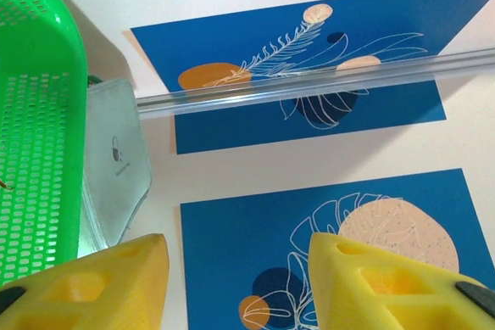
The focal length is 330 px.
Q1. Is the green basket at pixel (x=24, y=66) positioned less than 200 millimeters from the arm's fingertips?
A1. no

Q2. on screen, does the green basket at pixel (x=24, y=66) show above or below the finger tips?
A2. above

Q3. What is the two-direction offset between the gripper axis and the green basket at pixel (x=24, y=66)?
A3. left: 254 millimeters, then down: 36 millimeters

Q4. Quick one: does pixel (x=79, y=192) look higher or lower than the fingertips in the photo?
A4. higher

